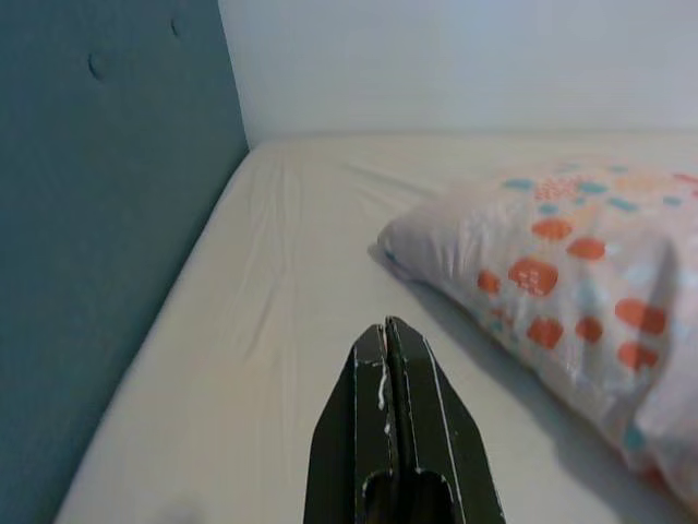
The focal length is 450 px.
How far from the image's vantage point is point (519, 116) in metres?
0.933

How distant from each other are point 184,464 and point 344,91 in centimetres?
74.6

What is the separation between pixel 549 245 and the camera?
0.425 meters

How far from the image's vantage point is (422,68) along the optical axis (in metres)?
0.877

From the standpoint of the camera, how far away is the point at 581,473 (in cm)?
35.9

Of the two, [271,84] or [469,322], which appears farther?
[271,84]

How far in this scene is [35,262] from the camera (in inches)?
13.68

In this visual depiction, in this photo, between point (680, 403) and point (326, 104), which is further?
point (326, 104)

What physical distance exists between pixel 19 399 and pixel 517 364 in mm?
428

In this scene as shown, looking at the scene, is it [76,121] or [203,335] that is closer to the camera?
[76,121]

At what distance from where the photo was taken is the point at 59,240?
0.375 metres

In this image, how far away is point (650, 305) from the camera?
346 millimetres

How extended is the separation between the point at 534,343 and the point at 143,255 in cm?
42.5

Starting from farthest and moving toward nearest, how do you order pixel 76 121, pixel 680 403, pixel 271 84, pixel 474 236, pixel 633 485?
pixel 271 84 → pixel 474 236 → pixel 76 121 → pixel 633 485 → pixel 680 403

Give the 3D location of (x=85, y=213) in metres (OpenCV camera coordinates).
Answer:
(-0.243, -0.044, 0.411)

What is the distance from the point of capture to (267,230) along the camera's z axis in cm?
67.5

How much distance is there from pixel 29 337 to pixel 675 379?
0.468 m

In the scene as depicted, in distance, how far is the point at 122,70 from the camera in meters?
0.482

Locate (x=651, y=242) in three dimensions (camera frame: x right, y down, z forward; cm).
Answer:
(25.7, -1.5, 37.8)

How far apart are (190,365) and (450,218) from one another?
1.063ft

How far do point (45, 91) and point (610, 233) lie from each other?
501mm

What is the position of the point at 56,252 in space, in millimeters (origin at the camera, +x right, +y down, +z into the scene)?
(-244, -7, 371)

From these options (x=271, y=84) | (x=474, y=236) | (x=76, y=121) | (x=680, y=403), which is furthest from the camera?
(x=271, y=84)
